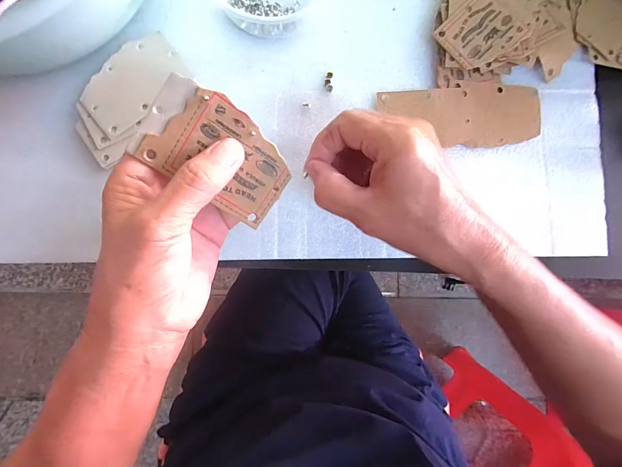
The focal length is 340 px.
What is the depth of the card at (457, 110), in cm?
28.5
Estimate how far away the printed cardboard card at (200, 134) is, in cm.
19.6
